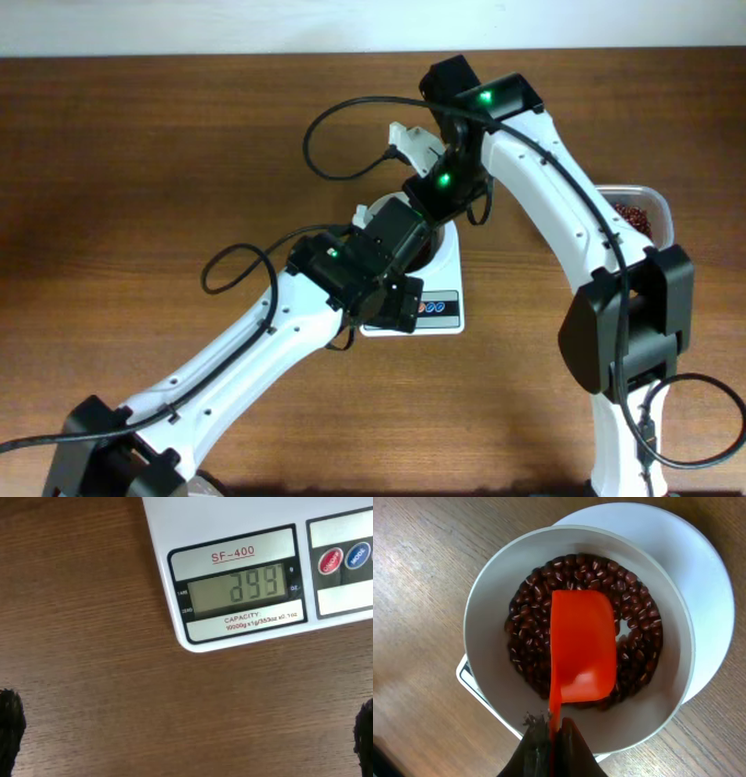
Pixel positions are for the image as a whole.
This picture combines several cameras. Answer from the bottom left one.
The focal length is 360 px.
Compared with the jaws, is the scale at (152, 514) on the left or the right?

left

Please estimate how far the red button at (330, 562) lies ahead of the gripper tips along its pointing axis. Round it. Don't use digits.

four inches

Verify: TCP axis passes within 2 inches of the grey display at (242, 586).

yes

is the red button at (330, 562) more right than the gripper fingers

yes

